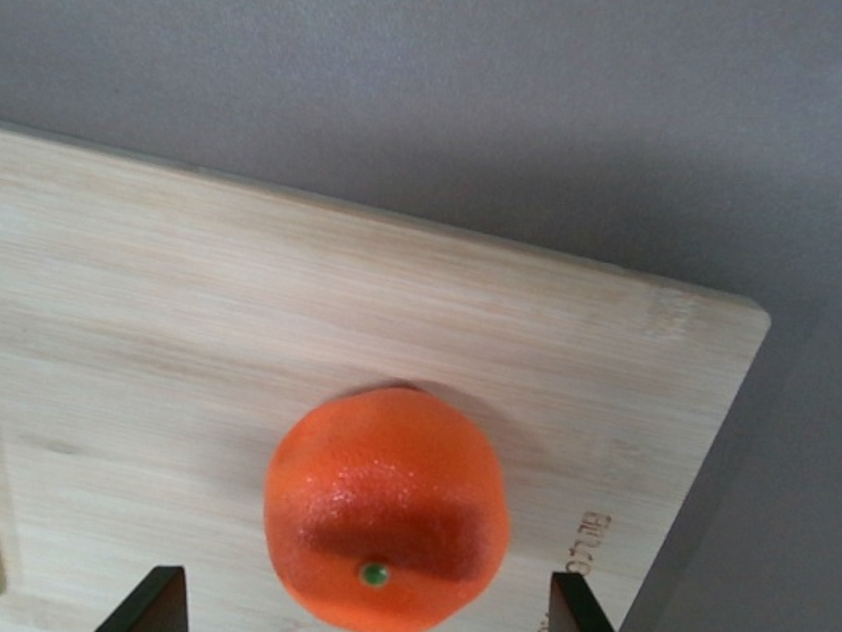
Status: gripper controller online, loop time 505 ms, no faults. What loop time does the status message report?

505 ms

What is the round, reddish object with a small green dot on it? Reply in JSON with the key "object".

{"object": "orange"}

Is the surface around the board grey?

Yes, it's grey.

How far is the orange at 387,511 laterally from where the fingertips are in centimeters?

Probably 0.5 cm to the right.

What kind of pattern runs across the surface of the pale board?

It has a fine, streaky wood grain.

